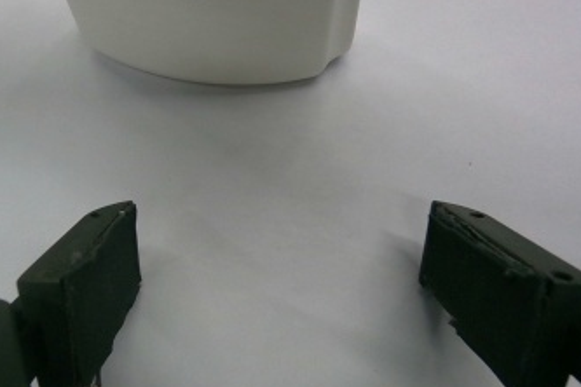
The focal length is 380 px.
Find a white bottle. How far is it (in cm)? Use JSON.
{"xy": [227, 39], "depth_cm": 11.5}
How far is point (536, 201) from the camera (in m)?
0.114
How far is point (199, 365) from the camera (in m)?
0.095
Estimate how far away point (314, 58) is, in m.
0.124
